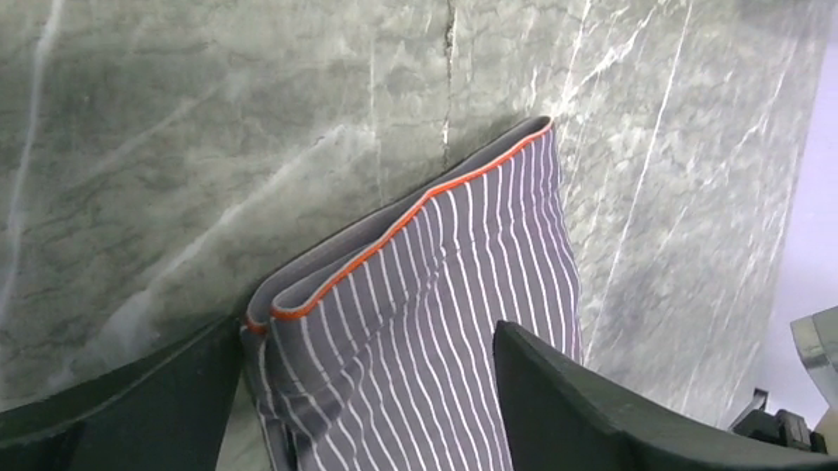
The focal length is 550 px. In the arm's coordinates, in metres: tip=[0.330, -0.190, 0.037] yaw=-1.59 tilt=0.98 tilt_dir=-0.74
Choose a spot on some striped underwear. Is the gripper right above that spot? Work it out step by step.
Striped underwear: at (367, 335)
Spot straight below the gripper: (337, 320)
Gap right in the picture ≈ 0.016 m
Gap up in the picture ≈ -0.010 m
Picture right, in the arm's axes = (cos(yaw), sin(yaw)) = (cos(-1.59), sin(-1.59)) = (-0.019, -1.000)
Picture up, in the arm's axes = (-sin(yaw), cos(yaw)) = (1.000, -0.019)
Move = gap right · picture right + gap up · picture up = 0.016 · (-0.019, -1.000) + (-0.010) · (1.000, -0.019) = (-0.010, -0.016) m
Goal = tip + move = (0.330, -0.190) + (-0.010, -0.016) = (0.320, -0.206) m
Length of the move = √((-0.010)² + (-0.016)²) = 0.019 m
Lined up (within 0.02 m)? 0.019 < 0.02, so yes
